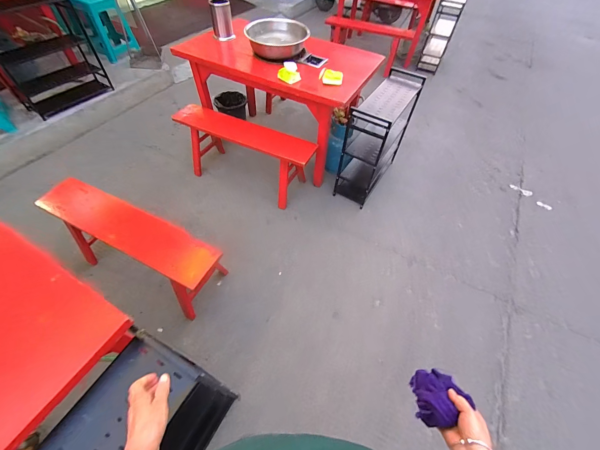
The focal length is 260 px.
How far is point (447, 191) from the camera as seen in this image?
6.211 ft

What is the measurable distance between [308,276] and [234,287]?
413mm

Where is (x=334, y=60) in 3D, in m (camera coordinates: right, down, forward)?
(0.214, -1.012, 1.621)

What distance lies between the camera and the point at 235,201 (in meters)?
1.808

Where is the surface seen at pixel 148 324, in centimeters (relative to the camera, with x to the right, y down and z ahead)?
(-75.5, 49.5, 131.9)

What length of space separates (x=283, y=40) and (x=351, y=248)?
1.311m

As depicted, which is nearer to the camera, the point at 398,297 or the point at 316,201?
the point at 398,297

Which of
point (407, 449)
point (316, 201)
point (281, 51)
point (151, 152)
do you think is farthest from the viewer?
point (151, 152)

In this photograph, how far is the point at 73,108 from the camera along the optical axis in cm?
210.4

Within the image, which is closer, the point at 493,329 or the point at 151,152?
the point at 493,329

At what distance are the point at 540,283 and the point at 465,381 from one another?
766 mm

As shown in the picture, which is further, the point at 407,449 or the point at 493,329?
the point at 493,329

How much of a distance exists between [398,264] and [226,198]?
1.197m

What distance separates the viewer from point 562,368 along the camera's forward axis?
124.4 centimetres

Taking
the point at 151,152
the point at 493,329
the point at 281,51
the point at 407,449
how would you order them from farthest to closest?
the point at 151,152 > the point at 281,51 > the point at 493,329 > the point at 407,449

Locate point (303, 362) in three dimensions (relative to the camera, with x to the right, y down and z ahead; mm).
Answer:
(15, 657, 1267)

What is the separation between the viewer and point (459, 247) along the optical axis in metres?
1.620

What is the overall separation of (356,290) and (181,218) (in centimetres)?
117.5

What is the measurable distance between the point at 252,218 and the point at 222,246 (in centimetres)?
26.2

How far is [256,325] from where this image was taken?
134.0cm

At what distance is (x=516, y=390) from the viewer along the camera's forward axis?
1198 mm

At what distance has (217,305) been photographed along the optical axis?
1383 millimetres

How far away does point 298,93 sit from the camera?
1.403m
